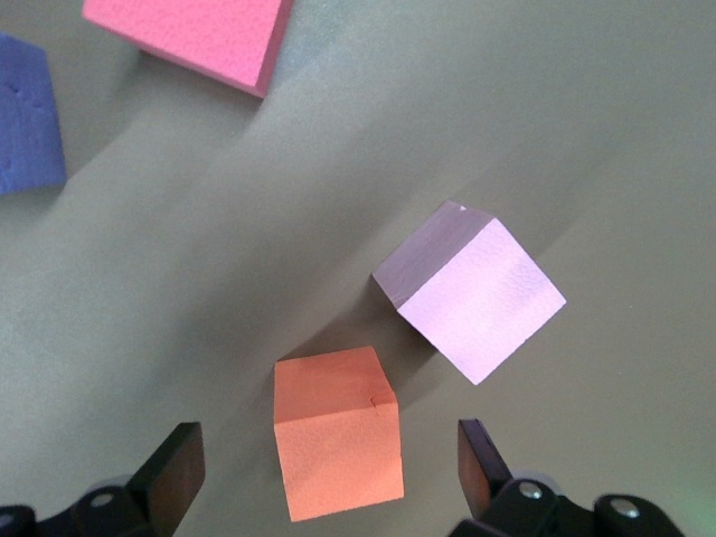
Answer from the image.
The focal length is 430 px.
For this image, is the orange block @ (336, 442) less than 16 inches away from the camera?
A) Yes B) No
A)
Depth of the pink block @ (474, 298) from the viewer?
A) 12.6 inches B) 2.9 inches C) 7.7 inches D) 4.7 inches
C)
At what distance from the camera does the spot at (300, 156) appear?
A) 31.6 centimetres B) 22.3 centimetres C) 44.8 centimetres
B)
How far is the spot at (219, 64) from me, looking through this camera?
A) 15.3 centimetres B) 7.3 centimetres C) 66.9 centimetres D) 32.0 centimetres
A)
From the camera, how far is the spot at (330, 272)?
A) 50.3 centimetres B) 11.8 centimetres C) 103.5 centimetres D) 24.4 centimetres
D)
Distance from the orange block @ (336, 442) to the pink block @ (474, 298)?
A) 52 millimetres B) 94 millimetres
B)
